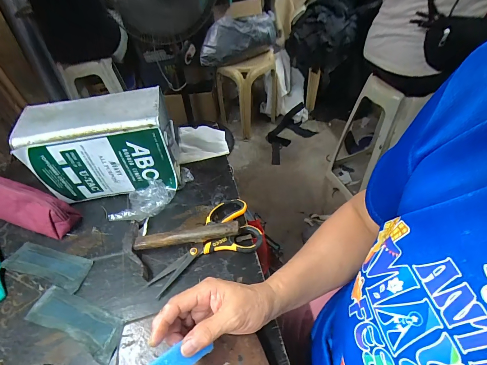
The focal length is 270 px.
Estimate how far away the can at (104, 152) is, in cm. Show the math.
Opposite edges: (10, 153), (173, 128)
Real size ≈ 30.0 cm
Apparent size = √((173 - 10)² + (153 - 128)²) = 165 px
Depth = focal length × real size / apparent size = 270 × 30.0 / 165 = 49.1 cm
